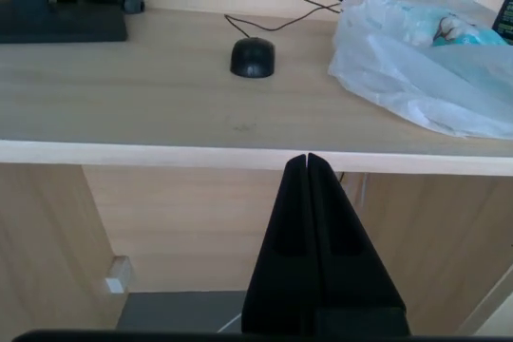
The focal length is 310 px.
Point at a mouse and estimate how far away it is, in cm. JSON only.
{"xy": [252, 61], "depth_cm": 34.6}
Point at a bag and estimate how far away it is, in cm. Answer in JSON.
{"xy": [503, 91], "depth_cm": 26.0}
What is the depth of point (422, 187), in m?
0.56
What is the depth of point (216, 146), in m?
0.25
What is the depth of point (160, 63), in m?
0.35
